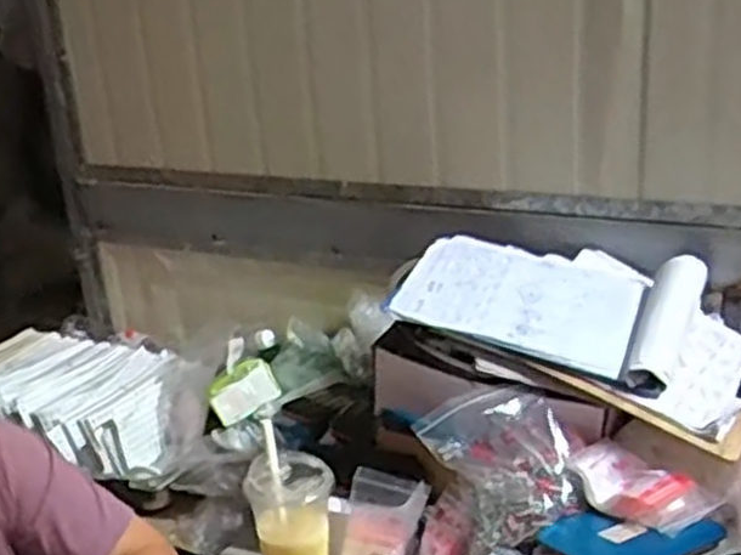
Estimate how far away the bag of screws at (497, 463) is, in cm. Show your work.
Edges: (472, 392), (536, 535)
Real size ≈ 17.0 cm
Size in pixels = √((536 - 472)² + (535 - 392)²) = 157 px
Focal length ≈ 920 px
Distance = focal length · real size / size in pixels = 920 · 17.0 / 157 = 99.6 cm
